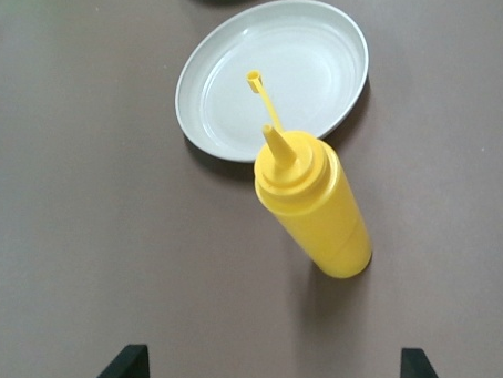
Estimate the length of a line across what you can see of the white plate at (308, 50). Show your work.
Actual size ~ 19.9 cm
Edges: (176, 111), (366, 44)
Apparent size = sqrt((366 - 176)**2 + (111 - 44)**2) = 201 px
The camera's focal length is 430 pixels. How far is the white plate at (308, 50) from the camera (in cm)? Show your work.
Distance = focal length * actual size / apparent size = 430 * 19.9 / 201 = 42.6 cm
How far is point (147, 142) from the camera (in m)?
0.459
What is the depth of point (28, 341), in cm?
39.1
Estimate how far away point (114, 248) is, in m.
0.410
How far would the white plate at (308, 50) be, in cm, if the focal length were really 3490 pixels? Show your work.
Distance = focal length * actual size / apparent size = 3490 * 19.9 / 201 = 345.5 cm
